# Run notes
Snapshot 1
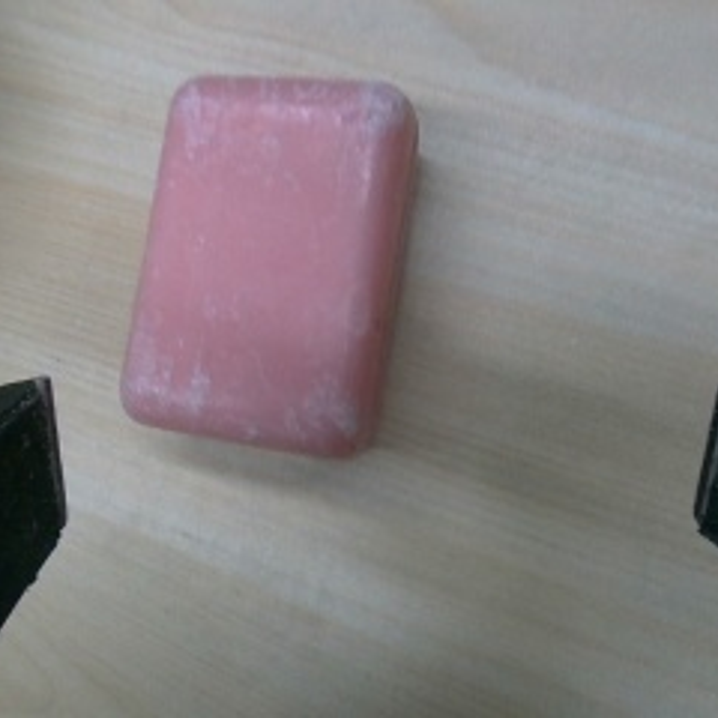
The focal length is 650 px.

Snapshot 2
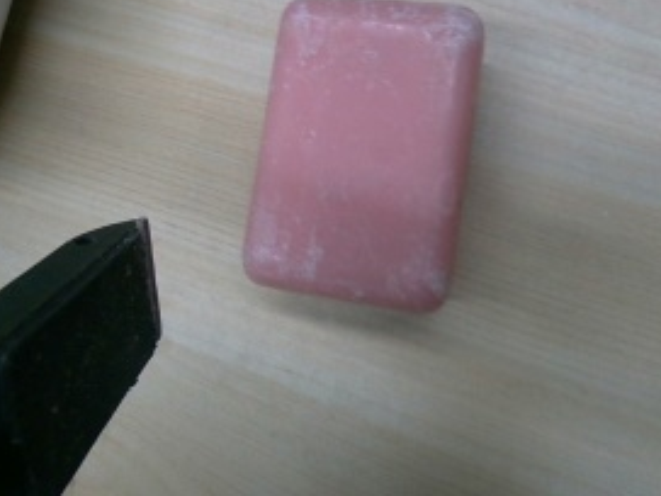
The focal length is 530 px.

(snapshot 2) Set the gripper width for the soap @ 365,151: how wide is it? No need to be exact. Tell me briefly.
Just about 2 inches.
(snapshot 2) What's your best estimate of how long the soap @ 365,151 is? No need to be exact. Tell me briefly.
Maybe 3 inches.
